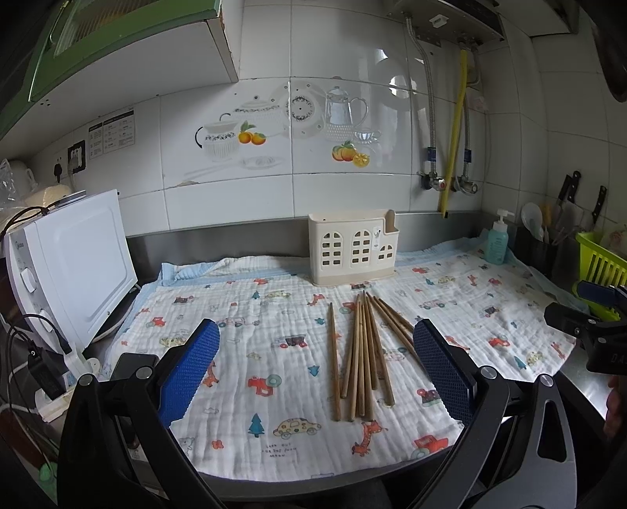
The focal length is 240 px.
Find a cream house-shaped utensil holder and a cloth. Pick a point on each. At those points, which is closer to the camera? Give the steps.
Cream house-shaped utensil holder: pixel (351, 246), depth: about 48.1 cm
Cloth: pixel (264, 393), depth: about 25.8 cm
Compare the depths: 25.8 < 48.1
Closer: cloth
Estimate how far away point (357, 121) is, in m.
0.54
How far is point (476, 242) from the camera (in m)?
0.67
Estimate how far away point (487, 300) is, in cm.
41.0
